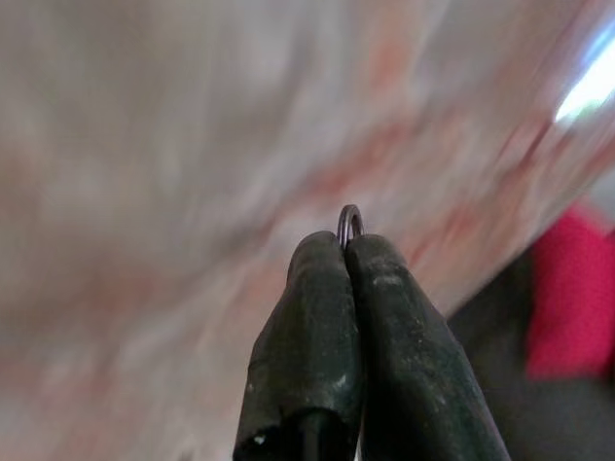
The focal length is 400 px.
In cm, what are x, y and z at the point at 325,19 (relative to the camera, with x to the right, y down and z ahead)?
(0.6, -7.6, 14.1)

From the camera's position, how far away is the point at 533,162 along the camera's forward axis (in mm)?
318

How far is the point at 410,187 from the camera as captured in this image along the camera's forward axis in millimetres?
258

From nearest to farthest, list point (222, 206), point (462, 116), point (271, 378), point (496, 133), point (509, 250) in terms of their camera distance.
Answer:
point (271, 378) < point (222, 206) < point (462, 116) < point (496, 133) < point (509, 250)

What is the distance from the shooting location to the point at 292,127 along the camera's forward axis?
171mm

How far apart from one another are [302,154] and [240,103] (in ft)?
0.149

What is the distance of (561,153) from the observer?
328mm

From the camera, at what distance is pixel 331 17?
141 millimetres

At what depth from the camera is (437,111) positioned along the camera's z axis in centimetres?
21.4

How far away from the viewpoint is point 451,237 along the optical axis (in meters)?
0.353

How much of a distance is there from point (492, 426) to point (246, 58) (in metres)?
0.129

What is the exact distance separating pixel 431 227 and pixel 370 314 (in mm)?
271

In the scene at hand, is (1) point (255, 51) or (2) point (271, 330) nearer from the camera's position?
(2) point (271, 330)

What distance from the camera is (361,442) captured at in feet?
0.201

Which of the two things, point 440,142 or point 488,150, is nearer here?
point 440,142

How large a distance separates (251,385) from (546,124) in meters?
0.303

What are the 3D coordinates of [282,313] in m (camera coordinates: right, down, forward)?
(-0.004, 0.014, 0.065)
